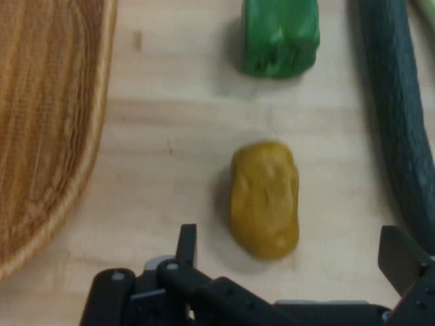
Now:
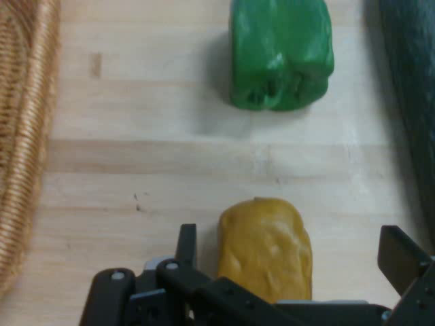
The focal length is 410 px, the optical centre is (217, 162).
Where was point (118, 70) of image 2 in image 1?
[154, 45]
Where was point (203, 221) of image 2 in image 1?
[219, 160]
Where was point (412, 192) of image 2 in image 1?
[378, 142]
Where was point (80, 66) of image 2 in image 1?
[125, 41]
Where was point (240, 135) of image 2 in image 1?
[249, 97]
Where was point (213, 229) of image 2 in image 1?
[227, 169]
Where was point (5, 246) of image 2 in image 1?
[87, 162]
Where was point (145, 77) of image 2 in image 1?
[176, 51]
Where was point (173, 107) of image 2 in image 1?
[197, 75]
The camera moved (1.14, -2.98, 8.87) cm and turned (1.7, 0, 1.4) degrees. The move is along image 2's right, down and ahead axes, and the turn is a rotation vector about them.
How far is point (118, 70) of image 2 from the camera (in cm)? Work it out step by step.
Match in image 1: (154, 45)
Lens distortion: small
Corrected for the turn = (154, 45) rotated by (-1.7, 0, -1.4) degrees = (152, 60)
Shift in x = 152 - 118 = 34 px
Pixels from centre = 152 - 217 = -65 px
Depth = (focal length * move right - pixels from centre * move ahead) / shift = (410 * 1.14 - (-65) * 8.87) / 34 = (467.4 - (-576.55)) / 34 = 1043.95 / 34 = 30.7 cm
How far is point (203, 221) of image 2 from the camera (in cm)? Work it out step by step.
Match in image 1: (219, 160)
Lens distortion: small
Corrected for the turn = (219, 160) rotated by (-1.7, 0, -1.4) degrees = (219, 172)
Shift in y = 172 - 221 = -49 px
Pixels from centre = 172 - 162 = 10 px
Depth = (focal length * move down - pixels from centre * move ahead) / shift = (410 * (-2.98) - 10 * 8.87) / (-49) = (-1221.8 - 88.7) / (-49) = -1310.5 / (-49) = 26.7 cm
